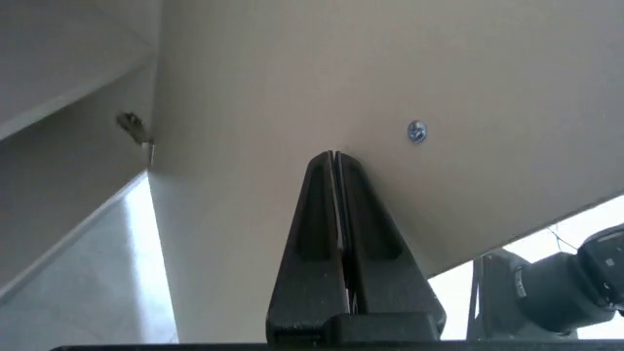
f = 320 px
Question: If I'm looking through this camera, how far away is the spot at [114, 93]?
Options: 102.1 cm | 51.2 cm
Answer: 51.2 cm

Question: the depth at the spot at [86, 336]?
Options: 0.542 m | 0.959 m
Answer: 0.542 m

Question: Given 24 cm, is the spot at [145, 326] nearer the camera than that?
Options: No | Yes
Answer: No

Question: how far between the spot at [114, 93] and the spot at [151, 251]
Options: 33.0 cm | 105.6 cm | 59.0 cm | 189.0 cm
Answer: 33.0 cm

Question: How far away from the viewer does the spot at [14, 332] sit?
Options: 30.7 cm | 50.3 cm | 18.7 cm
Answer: 50.3 cm

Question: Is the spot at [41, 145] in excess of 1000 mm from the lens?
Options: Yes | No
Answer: No

